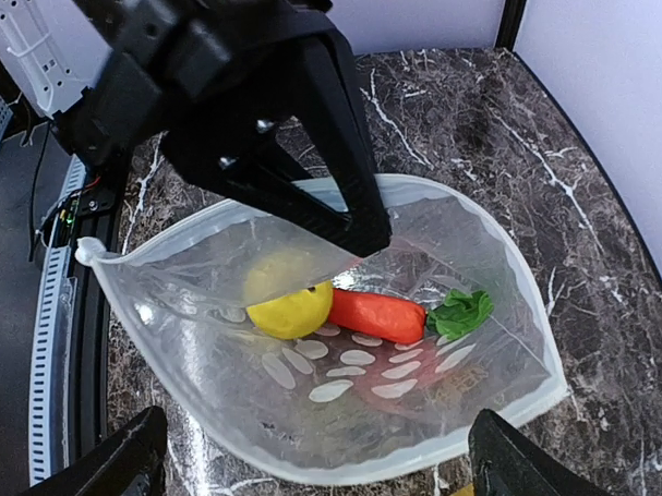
By my estimate, the point at (x=562, y=106) is 54.8cm from the camera.
From the lens, the point at (x=339, y=262) is about 16.4cm away.
Of the point at (x=2, y=155) and the point at (x=70, y=454), the one nearer the lens is the point at (x=70, y=454).
The depth at the point at (x=515, y=58) is 60.3cm.
In this photo, of the point at (x=368, y=160) and the point at (x=500, y=77), the more distant one is the point at (x=500, y=77).
